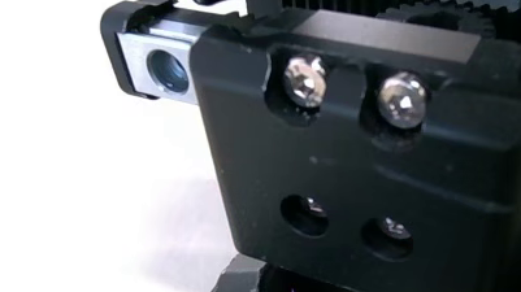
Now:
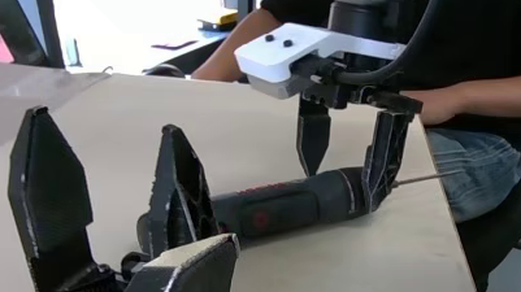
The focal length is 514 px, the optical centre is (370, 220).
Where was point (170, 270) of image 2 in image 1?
on the gripper
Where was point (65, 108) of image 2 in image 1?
out of view
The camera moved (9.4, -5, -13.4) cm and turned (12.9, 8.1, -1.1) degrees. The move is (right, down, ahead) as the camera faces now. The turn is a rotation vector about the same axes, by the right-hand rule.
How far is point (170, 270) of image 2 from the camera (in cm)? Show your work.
In image 1: it moves with the camera, so can't triangulate
Depth by eye ≈ 7.8 cm
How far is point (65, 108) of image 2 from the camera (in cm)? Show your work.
In image 1: out of view, so can't triangulate
Depth by eye ≈ 52.6 cm
